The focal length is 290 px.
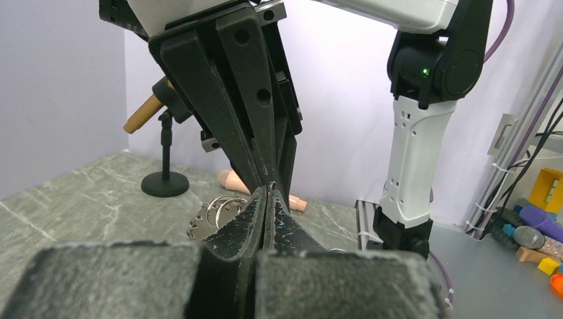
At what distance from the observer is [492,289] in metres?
0.55

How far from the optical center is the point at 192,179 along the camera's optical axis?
75.5cm

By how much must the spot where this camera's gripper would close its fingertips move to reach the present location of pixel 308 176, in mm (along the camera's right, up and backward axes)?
(83, -25, -651)

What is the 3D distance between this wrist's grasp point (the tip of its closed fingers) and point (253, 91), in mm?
56

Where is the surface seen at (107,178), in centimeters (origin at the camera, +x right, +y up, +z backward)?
(-42.3, -4.2, -69.4)

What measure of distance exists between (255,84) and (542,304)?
27.62 inches

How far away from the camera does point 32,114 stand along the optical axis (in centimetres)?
57.5

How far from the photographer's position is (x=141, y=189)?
674 mm

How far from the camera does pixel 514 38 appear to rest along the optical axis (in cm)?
59.2

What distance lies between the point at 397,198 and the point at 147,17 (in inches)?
15.45

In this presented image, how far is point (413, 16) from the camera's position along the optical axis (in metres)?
0.29

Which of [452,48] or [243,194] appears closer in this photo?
[452,48]

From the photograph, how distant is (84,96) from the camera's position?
687 mm

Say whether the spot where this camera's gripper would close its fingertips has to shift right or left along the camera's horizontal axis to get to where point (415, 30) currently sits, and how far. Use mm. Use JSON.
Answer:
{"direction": "right", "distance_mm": 158}

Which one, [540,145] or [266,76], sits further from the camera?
[540,145]

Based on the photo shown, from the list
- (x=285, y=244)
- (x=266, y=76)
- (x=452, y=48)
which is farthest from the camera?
(x=452, y=48)

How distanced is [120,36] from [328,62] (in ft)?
1.80

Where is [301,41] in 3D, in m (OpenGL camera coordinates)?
(0.048, 0.283, -0.677)

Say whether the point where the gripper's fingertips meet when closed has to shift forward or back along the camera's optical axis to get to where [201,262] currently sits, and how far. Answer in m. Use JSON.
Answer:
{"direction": "back", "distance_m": 0.112}

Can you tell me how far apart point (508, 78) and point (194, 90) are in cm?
72.9

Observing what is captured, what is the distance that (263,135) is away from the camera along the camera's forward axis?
161 mm

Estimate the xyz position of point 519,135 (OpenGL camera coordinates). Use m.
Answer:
(0.529, 0.058, -0.628)

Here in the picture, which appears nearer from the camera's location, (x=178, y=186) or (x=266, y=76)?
(x=266, y=76)

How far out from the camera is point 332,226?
2.185ft

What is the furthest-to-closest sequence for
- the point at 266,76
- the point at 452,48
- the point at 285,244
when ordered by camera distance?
the point at 452,48, the point at 266,76, the point at 285,244

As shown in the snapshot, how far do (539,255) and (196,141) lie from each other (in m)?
0.90

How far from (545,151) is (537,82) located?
0.20 m
